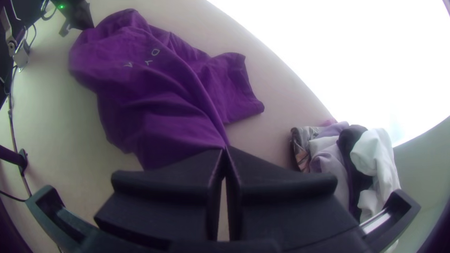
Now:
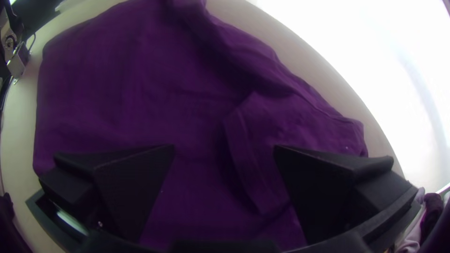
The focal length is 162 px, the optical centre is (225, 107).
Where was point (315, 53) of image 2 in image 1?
[235, 24]
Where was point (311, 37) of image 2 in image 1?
[239, 13]
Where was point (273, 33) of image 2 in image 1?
[204, 14]
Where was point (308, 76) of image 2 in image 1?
[222, 39]
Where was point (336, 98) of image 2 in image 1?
[245, 51]
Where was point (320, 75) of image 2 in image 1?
[234, 38]
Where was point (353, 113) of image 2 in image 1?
[260, 61]
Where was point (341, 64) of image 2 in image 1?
[260, 30]
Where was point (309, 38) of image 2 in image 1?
[235, 14]
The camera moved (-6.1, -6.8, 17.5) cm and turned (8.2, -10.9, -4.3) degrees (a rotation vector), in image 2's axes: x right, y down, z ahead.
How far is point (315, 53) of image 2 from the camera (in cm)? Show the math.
Match in image 1: (235, 24)
Lens distortion: too large to triangulate
Depth by eye ~ 30.9 cm
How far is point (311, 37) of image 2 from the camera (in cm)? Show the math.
Match in image 1: (239, 13)
Lens distortion: too large to triangulate
Depth by eye ~ 36.5 cm
